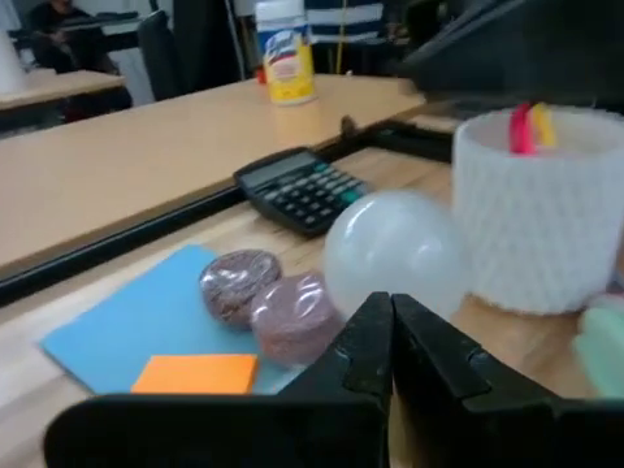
Q1. How far away from the viewer does the spot at pixel <92, 367> sit?
A. 0.21 m
B. 0.31 m
A1. B. 0.31 m

Q2. How far away from the viewer does the spot at pixel <0, 43> sit?
A. 2.04 m
B. 3.71 m
C. 12.25 m
D. 6.74 m
A2. A. 2.04 m

Q3. How far away from the viewer does the spot at pixel <338, 213> sit?
A. 0.13 m
B. 0.45 m
C. 0.30 m
D. 0.20 m
A3. B. 0.45 m

Q4. How far away from the viewer does the spot at pixel <27, 34> sit?
A. 6.26 m
B. 2.93 m
A4. B. 2.93 m

Q5. How far away from the viewer does the spot at pixel <55, 161> sit?
A. 0.47 m
B. 0.82 m
A5. B. 0.82 m

